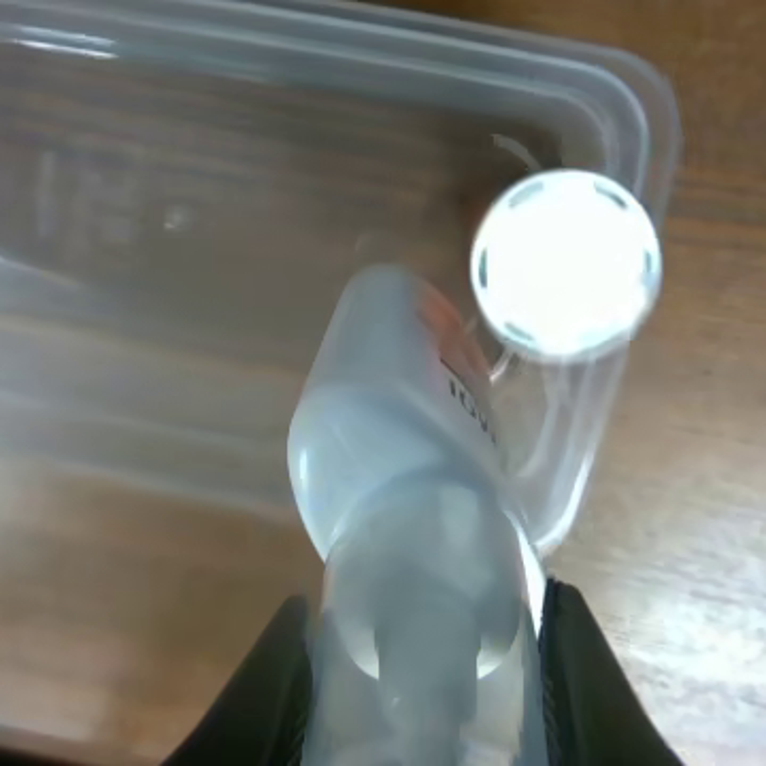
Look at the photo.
### Moving straight at a fixed speed, which of the white cap at <564, 247> or the bottle at <426, 639> would take the camera fewer seconds to touch?
The bottle.

### Suppose the lens is sharp at the distance of the white cap at <564, 247>. Is the bottle at <426, 639> blurry from being behind the focus or in front of the focus?
In front of the focus.

### In a left-right mirrored copy of this photo, which side shows the white cap at <564, 247>, right or left?
Left.

### True or false: from the camera, it is false that the bottle at <426, 639> is right of the white cap at <564, 247>?
True.

### If this photo were flipped upside down, would the white cap at <564, 247> appear above the bottle at <426, 639>?
No.

